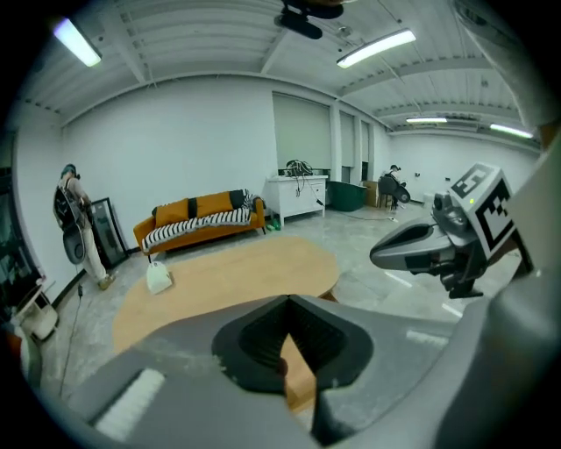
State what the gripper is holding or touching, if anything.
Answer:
The gripper doesn't appear to be holding anything.
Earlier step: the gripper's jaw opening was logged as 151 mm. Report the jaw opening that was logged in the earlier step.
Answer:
151 mm
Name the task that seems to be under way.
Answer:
Unclear; perhaps handling the white item with grippers
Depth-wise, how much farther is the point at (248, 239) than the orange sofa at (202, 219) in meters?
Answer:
0.29
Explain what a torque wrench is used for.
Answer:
A torque wrench is used to tighten a bolt or nut to a set torque.
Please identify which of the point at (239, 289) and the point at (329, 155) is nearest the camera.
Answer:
point at (239, 289)
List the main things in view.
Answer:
Sofa, striped throw, table, white cabinet, two people, another gripper, ceiling lights
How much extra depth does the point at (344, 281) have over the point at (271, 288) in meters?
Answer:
0.55
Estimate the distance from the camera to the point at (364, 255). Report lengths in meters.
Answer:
1.31
